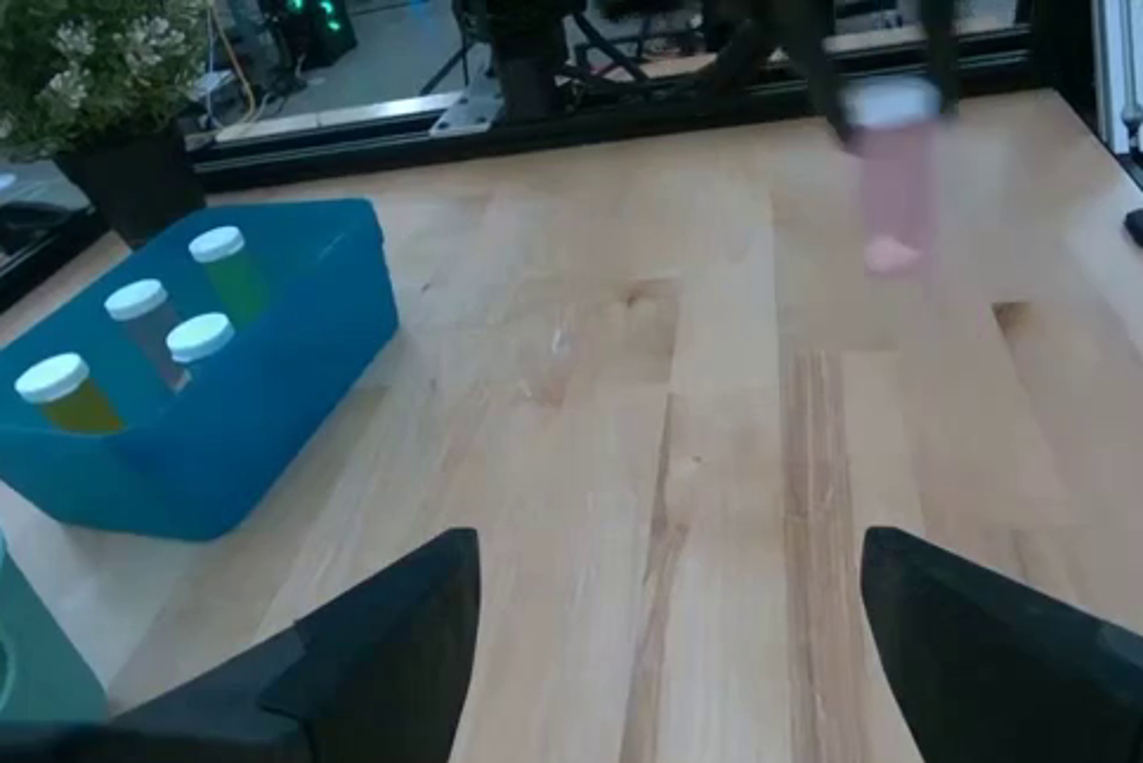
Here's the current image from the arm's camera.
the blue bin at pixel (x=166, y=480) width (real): 7.5 inches
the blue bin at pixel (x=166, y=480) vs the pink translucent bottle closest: the pink translucent bottle
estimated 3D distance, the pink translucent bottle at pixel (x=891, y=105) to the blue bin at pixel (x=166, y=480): 11.3 inches
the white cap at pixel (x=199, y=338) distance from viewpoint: 12.4 inches
